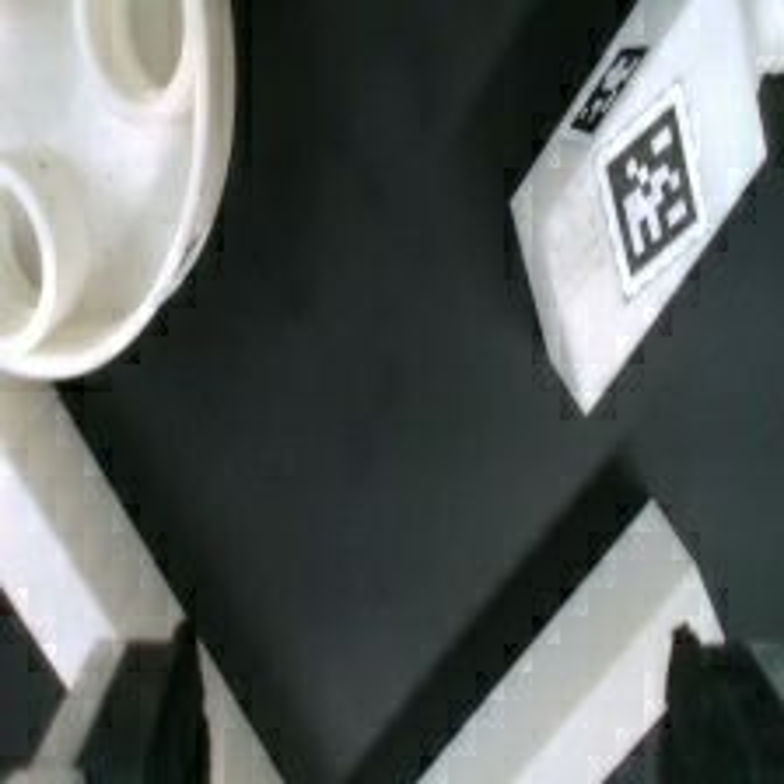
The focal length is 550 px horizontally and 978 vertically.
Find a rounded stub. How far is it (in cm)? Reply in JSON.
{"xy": [141, 54], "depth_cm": 16.6}
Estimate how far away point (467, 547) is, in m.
0.207
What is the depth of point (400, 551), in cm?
20.7
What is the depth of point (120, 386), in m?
0.191
